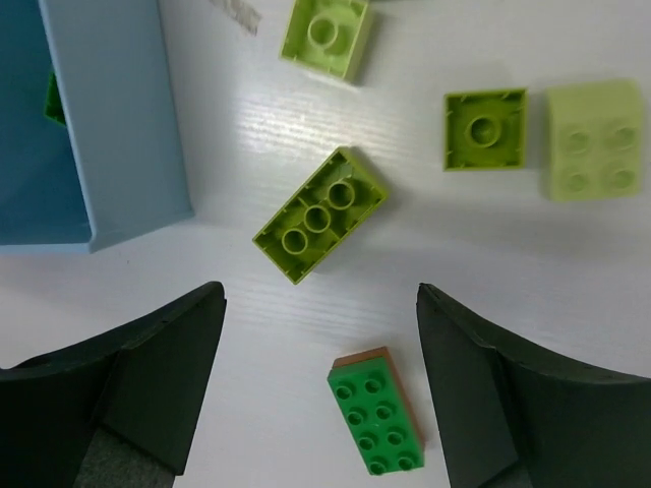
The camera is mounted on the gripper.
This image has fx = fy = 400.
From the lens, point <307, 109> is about 7.8 inches away.
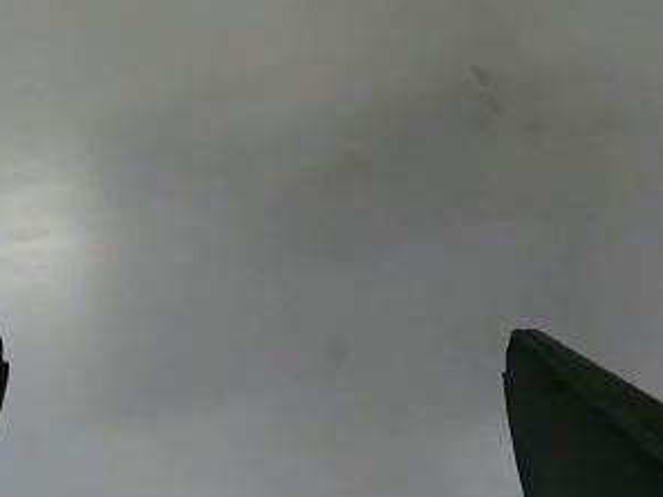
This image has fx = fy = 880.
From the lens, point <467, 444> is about 10.4 inches away.
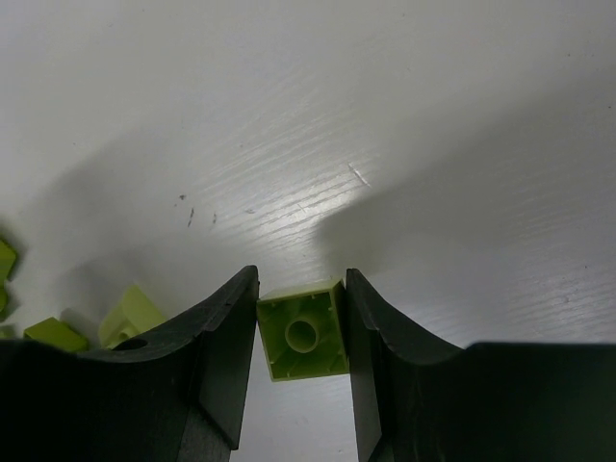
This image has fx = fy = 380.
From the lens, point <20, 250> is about 9.8 inches away.
